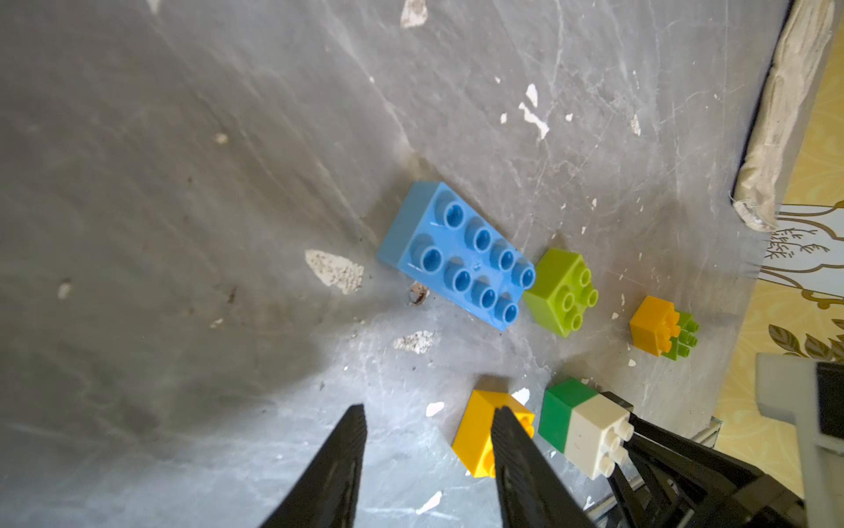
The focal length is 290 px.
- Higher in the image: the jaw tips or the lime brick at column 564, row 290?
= The lime brick at column 564, row 290
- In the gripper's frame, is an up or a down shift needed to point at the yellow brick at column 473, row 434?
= down
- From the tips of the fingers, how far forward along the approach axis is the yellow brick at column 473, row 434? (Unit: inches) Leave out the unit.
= 1.3
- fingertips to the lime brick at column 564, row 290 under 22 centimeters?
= Yes
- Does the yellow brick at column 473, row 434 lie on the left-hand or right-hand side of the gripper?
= right
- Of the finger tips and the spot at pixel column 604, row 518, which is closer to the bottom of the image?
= The spot at pixel column 604, row 518
